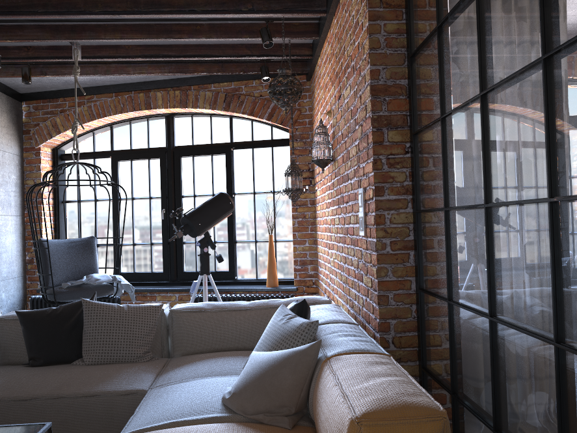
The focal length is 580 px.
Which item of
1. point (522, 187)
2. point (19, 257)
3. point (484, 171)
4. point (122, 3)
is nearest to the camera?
point (522, 187)

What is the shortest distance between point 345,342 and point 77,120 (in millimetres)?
3384

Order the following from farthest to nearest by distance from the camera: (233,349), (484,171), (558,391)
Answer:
(233,349), (484,171), (558,391)

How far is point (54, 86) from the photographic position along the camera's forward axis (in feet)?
20.7

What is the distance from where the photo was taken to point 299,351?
7.63 ft

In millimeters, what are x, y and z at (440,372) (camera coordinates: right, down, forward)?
(664, 681, 2508)

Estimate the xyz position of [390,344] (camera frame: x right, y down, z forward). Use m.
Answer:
(0.50, 0.62, 2.81)

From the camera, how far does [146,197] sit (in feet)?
21.4

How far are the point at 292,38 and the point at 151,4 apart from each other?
44.2 inches

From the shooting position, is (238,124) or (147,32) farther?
(238,124)

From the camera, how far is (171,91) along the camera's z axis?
20.1ft

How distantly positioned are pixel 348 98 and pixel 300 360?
178 cm

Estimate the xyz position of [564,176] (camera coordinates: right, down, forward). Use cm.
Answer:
(70, -10, 144)

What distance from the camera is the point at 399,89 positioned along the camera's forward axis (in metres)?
2.83

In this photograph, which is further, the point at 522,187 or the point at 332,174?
the point at 332,174

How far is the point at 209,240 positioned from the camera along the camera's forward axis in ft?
17.1

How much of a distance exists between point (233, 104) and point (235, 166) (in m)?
38.7

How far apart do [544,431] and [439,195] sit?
3.60ft

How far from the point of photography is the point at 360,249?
3.28 meters

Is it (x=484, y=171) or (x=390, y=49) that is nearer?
(x=484, y=171)

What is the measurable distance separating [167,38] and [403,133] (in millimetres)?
2416

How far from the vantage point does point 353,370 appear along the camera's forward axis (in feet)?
6.53

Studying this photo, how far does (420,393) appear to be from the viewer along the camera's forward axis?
1.72m
